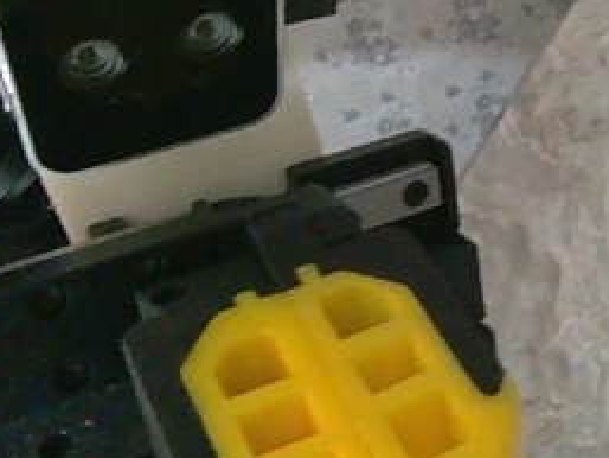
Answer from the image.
Tell me the distance between the camera and the spot at x=363, y=302.
Its depth is about 15.4 centimetres.
What distance is the spot at x=359, y=176 from the camera at?
19.2 centimetres or so.
How far from the camera would you say the spot at x=527, y=167 is?
62.7 centimetres from the camera.
The spot at x=581, y=198 and the spot at x=143, y=350: which of them is farther from the lens?
That would be the spot at x=581, y=198.
How far off is the spot at x=529, y=416 from the spot at x=359, y=176?
37.4 centimetres
